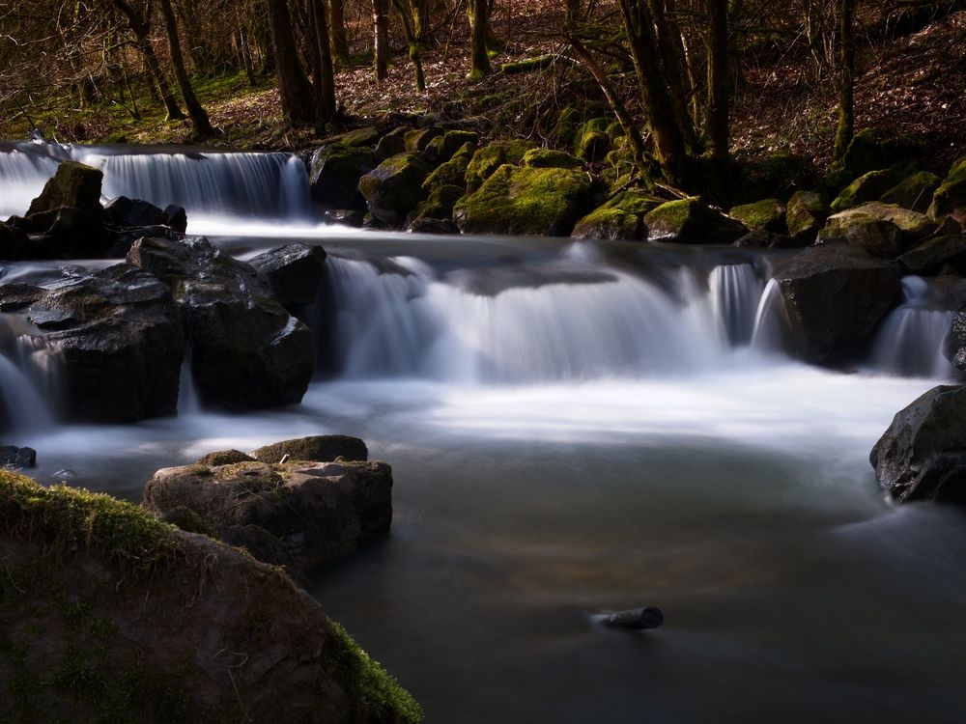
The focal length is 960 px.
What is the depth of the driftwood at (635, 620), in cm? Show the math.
Edge pixels: (600, 623), (663, 615)
Physical size ≈ 28.4 cm
Size in the image = √((663 - 600)² + (623 - 615)²) = 64 px
Distance from the camera = focal length · physical size / size in the image = 960 · 28.4 / 64 = 426.0 cm
